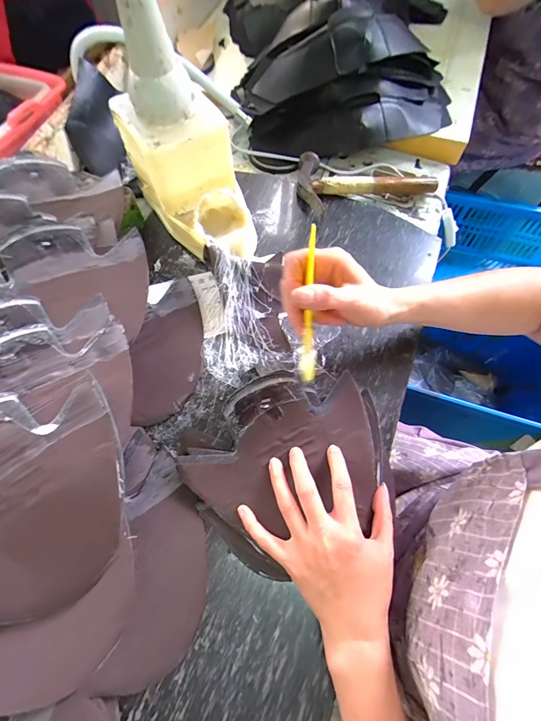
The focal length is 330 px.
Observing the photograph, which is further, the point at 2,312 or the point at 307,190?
the point at 307,190

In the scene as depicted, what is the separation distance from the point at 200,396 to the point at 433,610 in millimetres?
278

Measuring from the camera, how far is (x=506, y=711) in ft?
0.58

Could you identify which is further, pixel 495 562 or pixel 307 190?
pixel 307 190

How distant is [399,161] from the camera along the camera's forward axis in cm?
53.0

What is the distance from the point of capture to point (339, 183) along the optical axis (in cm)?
46.6

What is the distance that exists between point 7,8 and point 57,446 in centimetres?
132.7

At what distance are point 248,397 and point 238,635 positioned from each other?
0.685 ft

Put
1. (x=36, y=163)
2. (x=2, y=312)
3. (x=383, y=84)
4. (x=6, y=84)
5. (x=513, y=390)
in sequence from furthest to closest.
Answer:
(x=6, y=84) > (x=513, y=390) > (x=383, y=84) > (x=36, y=163) > (x=2, y=312)

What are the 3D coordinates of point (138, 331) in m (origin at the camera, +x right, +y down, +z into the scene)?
(-0.149, -0.033, 0.371)

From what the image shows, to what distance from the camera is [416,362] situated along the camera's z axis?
0.88 meters

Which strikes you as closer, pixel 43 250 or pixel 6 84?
pixel 43 250

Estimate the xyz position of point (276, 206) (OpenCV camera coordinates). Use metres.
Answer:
(0.008, -0.222, 0.470)

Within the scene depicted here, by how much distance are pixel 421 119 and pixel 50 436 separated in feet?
2.13

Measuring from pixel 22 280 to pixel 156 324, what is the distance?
0.14 meters

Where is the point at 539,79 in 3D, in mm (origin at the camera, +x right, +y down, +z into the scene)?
(528, -551, 640)

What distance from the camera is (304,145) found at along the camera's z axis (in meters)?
0.53

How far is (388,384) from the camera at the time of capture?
373 millimetres

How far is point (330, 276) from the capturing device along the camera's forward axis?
277mm

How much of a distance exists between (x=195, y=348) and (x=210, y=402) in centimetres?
6.7

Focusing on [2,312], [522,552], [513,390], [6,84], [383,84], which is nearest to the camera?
[522,552]

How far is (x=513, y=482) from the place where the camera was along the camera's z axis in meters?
0.25

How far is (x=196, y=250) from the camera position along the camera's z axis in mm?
421
